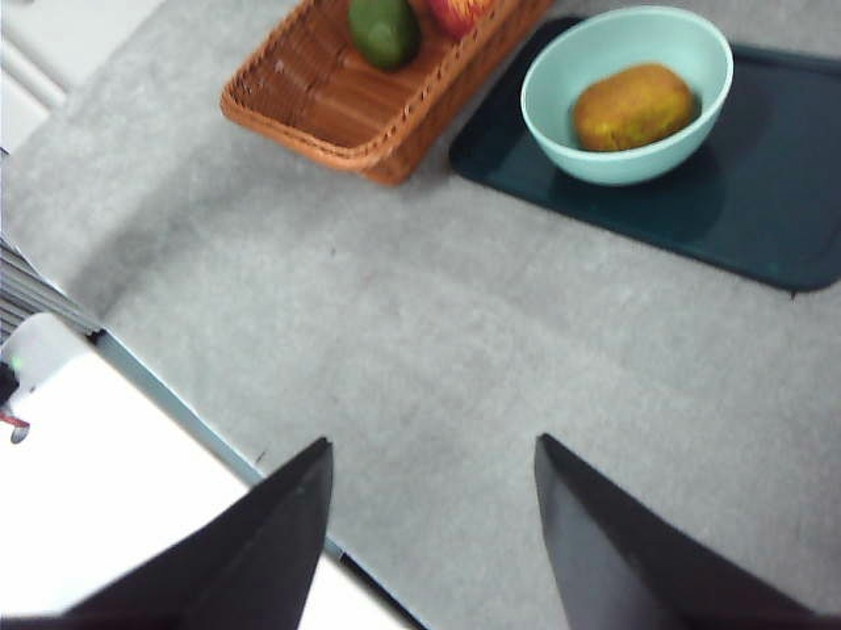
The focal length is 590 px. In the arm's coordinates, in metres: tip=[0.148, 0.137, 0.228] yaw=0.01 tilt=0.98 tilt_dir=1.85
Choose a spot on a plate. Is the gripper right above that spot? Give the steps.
Plate: at (775, 211)
Where the gripper would land: (591, 588)
Offset right in the image ≈ 0.131 m
Offset up in the image ≈ 0.190 m
Image right, in the arm's axes = (cos(yaw), sin(yaw)) = (cos(0.01), sin(0.01)) = (1.000, 0.010)
Image up, in the arm's axes = (-sin(yaw), cos(yaw)) = (-0.010, 1.000)
Move = offset right * image right + offset up * image up = 0.131 * (1.000, 0.010) + 0.190 * (-0.010, 1.000) = (0.129, 0.191) m
Target = tip + move = (0.148, 0.137) + (0.129, 0.191) = (0.277, 0.328) m
Length of the move = sqrt(0.129^2 + 0.191^2) = 0.230 m
Lined up (within 0.02 m)? 0.230 >= 0.02, so no
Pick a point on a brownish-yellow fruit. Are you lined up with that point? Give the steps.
Brownish-yellow fruit: at (631, 108)
Where the gripper would land: (591, 588)
Offset right in the image ≈ 0.067 m
Offset up in the image ≈ 0.253 m
Image right, in the arm's axes = (cos(yaw), sin(yaw)) = (cos(0.01), sin(0.01)) = (1.000, 0.010)
Image up, in the arm's axes = (-sin(yaw), cos(yaw)) = (-0.010, 1.000)
Move = offset right * image right + offset up * image up = 0.067 * (1.000, 0.010) + 0.253 * (-0.010, 1.000) = (0.064, 0.254) m
Target = tip + move = (0.148, 0.137) + (0.064, 0.254) = (0.212, 0.391) m
Length of the move = sqrt(0.064^2 + 0.254^2) = 0.262 m
Lined up (within 0.02 m)? 0.262 >= 0.02, so no
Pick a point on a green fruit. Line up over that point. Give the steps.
Green fruit: at (384, 29)
Where the gripper would land: (591, 588)
Offset right in the image ≈ -0.096 m
Offset up in the image ≈ 0.401 m
Image right, in the arm's axes = (cos(yaw), sin(yaw)) = (cos(0.01), sin(0.01)) = (1.000, 0.010)
Image up, in the arm's axes = (-sin(yaw), cos(yaw)) = (-0.010, 1.000)
Move = offset right * image right + offset up * image up = -0.096 * (1.000, 0.010) + 0.401 * (-0.010, 1.000) = (-0.100, 0.400) m
Target = tip + move = (0.148, 0.137) + (-0.100, 0.400) = (0.048, 0.537) m
Length of the move = sqrt((-0.100)^2 + 0.400^2) = 0.412 m
Lined up to begin with (within 0.02 m)? 0.412 >= 0.02, so no
